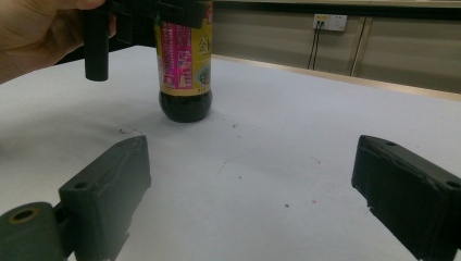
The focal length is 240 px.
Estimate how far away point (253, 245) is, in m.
0.153
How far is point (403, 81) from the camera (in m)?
1.278
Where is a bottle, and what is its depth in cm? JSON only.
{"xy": [183, 40], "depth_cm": 23.8}
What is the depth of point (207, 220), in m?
0.170
